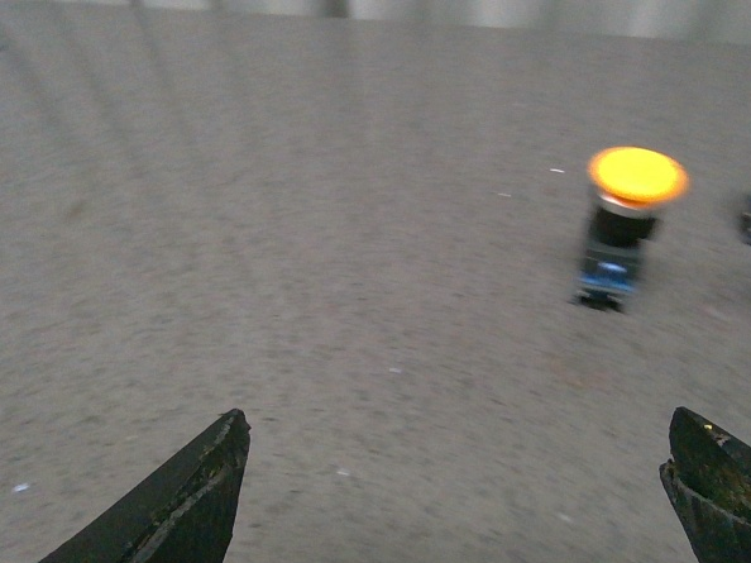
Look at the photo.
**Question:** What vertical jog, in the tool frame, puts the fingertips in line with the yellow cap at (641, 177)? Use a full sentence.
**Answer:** To bring the jaws onto the yellow cap at (641, 177) vertically in the wrist view, the gripper should travel 0.7 cm up.

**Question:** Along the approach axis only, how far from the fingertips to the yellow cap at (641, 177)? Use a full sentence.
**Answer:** Only counting the approach direction, the yellow cap at (641, 177) is forward of the fingertip plane by 15.3 cm.

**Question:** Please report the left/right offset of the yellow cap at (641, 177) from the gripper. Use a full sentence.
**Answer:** Laterally, the yellow cap at (641, 177) lies away from the gripper tips by 10.1 cm right.

